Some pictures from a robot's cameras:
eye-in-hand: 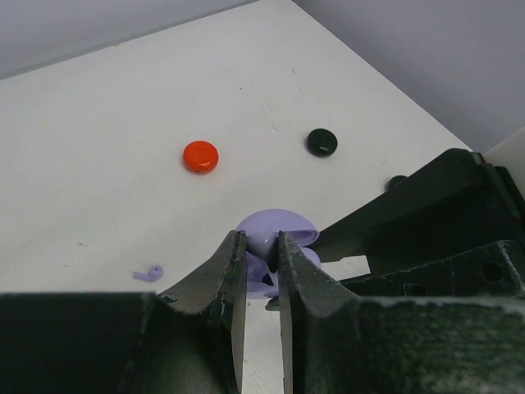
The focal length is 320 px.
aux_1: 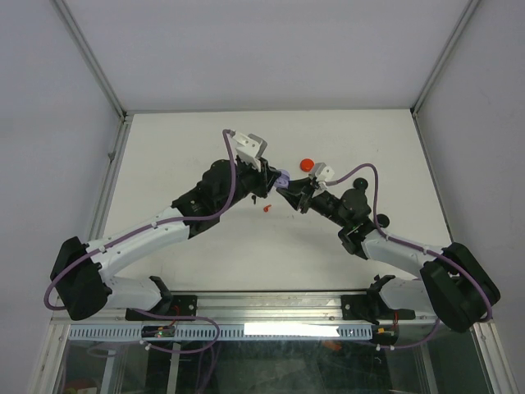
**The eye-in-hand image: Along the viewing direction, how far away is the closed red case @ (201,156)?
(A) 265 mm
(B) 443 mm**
(B)

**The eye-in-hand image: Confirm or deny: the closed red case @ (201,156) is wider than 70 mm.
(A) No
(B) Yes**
(A)

